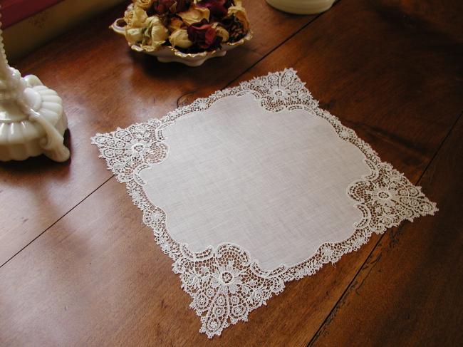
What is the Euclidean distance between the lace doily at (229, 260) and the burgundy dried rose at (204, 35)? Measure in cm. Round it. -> I get 33 cm.
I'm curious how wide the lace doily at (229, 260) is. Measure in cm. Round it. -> Roughly 30 cm.
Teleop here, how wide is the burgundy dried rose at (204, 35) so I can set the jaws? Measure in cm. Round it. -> The burgundy dried rose at (204, 35): about 5 cm.
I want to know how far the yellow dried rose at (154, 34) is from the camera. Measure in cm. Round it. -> Maybe 91 cm.
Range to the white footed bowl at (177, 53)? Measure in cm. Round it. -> About 91 cm.
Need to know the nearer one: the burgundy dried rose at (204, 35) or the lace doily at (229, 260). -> The lace doily, it seems.
